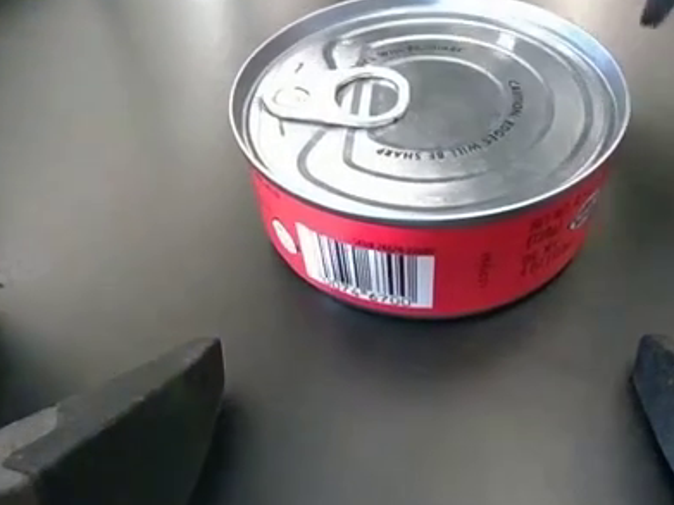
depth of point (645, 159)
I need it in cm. About 14.2 cm
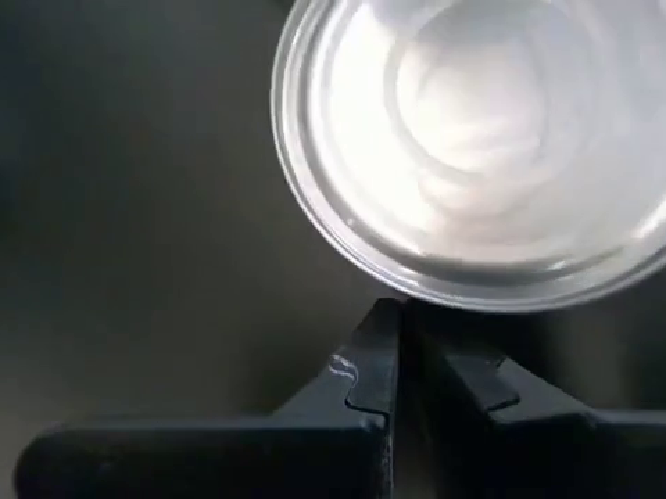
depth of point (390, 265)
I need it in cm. About 8.5 cm
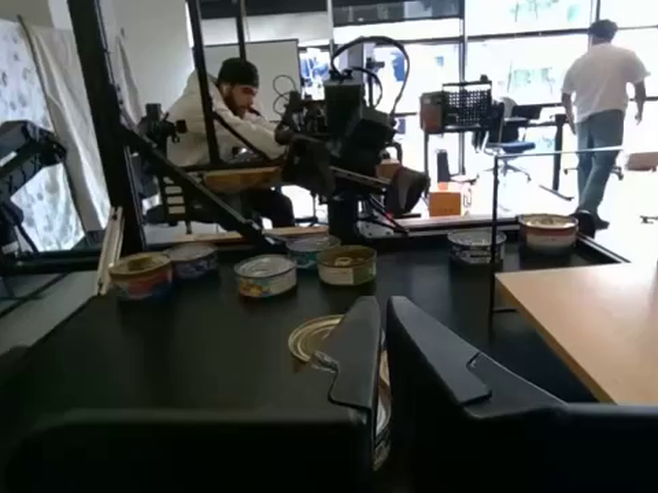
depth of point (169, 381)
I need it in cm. About 44.5 cm
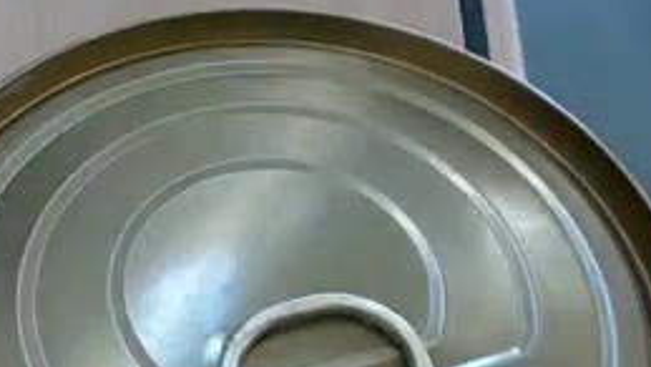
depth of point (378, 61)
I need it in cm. About 10.0 cm
